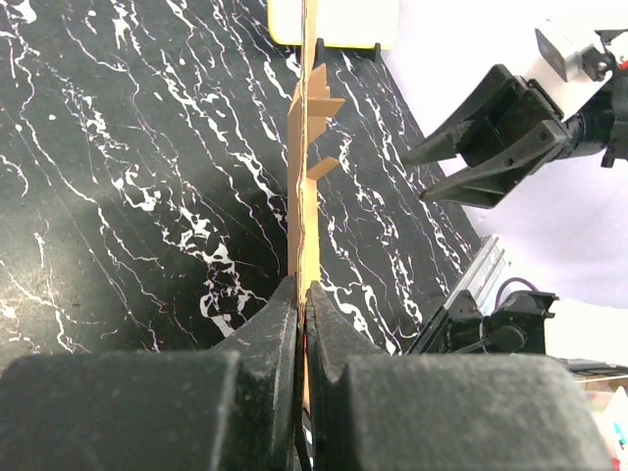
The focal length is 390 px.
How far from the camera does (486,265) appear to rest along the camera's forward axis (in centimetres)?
72.2

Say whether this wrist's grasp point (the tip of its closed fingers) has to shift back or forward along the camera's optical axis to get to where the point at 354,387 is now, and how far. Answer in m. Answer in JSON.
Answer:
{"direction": "back", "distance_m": 0.117}

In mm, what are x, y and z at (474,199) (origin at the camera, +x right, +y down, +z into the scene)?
(167, -38, 381)

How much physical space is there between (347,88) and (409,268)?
0.293 metres

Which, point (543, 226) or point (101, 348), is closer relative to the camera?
point (101, 348)

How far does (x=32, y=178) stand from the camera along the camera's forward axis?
299mm

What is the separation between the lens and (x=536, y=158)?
0.329m

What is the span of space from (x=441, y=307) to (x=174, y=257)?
41.8 centimetres

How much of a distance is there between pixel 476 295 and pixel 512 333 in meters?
0.195

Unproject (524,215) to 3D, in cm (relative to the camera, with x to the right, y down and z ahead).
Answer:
(41.0, -4.3, 72.0)

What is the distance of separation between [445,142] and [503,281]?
0.472 m

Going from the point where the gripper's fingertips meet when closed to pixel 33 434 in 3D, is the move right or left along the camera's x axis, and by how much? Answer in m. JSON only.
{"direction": "left", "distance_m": 0.019}

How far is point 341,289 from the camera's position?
47.3cm

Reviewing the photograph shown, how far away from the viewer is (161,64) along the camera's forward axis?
1.315 feet

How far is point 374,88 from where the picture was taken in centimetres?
64.8

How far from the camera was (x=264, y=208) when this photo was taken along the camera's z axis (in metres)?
0.433

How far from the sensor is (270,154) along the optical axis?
18.13 inches

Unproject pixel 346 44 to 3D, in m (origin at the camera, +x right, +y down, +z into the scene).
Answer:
(0.060, -0.291, 0.576)

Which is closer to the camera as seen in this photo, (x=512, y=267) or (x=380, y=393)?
(x=380, y=393)

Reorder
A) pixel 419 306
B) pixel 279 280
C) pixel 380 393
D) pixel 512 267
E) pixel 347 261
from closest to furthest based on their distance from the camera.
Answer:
pixel 380 393, pixel 279 280, pixel 347 261, pixel 419 306, pixel 512 267

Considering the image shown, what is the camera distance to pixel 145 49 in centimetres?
39.4

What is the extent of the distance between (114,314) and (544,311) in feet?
1.559

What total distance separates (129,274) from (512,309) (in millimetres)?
449

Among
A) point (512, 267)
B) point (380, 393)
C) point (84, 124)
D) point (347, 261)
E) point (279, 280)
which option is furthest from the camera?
point (512, 267)

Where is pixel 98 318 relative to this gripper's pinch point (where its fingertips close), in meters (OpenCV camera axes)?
(-0.162, 0.044, 0.152)

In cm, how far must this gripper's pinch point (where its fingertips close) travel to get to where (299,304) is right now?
2.8
